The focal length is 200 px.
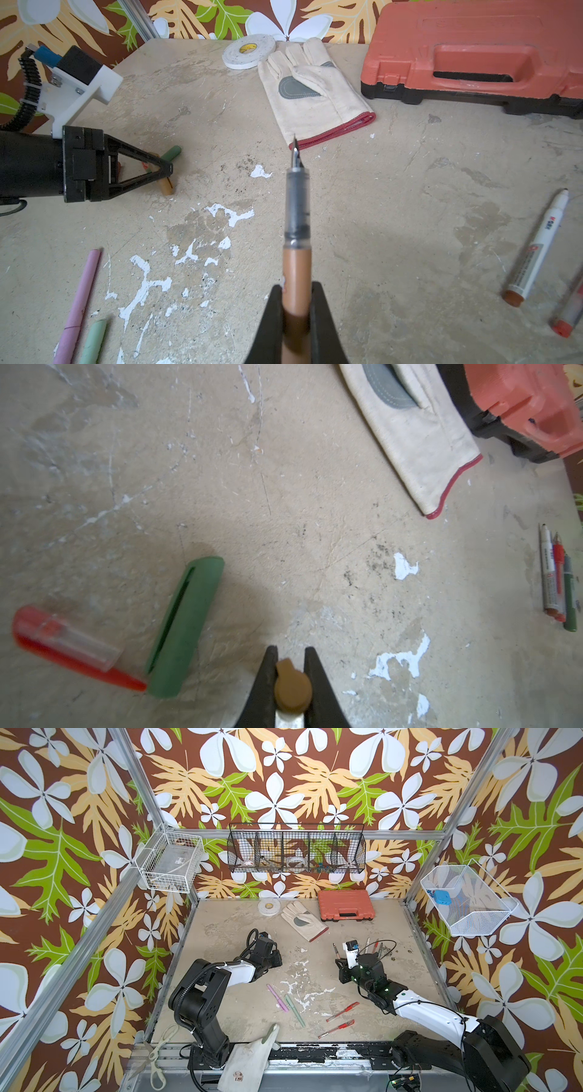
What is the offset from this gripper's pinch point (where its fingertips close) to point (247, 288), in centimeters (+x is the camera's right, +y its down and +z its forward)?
(-4.5, 5.2, 11.4)

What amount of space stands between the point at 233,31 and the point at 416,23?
1.436 ft

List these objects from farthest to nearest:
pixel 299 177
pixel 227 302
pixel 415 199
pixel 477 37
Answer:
1. pixel 477 37
2. pixel 415 199
3. pixel 227 302
4. pixel 299 177

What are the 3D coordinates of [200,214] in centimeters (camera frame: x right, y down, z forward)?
(-11.6, 4.0, 26.4)

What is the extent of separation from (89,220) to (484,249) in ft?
1.575

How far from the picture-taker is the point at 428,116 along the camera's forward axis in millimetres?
283

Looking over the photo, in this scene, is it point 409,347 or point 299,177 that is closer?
point 299,177

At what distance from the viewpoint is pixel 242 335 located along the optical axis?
0.189m

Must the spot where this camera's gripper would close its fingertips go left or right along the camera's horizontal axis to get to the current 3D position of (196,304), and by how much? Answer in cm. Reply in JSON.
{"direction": "left", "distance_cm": 9.7}

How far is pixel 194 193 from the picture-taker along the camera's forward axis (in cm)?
28.4

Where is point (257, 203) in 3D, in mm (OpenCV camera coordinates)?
(-41, 26, 258)

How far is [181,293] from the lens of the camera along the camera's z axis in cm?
21.8

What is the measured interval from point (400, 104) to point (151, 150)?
1.323 ft

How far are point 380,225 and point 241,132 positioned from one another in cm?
23.8

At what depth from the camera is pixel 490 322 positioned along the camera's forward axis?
0.165 metres

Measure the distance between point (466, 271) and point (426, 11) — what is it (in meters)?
0.354

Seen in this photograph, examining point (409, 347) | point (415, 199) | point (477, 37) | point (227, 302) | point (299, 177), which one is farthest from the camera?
point (477, 37)

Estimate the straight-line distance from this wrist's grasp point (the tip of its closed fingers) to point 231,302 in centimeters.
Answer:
14.0

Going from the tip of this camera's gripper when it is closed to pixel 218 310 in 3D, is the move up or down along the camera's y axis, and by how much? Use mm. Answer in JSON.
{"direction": "down", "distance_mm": 69}

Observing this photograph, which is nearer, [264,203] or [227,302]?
[227,302]

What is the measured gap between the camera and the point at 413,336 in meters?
0.168

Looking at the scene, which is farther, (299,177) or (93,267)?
(93,267)

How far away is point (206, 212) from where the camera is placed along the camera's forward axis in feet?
0.870

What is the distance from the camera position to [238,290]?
0.689ft

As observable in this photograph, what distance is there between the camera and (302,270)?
0.259 ft

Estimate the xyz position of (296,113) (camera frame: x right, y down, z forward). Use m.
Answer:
(0.010, -0.097, 0.314)

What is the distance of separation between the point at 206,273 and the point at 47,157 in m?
0.176
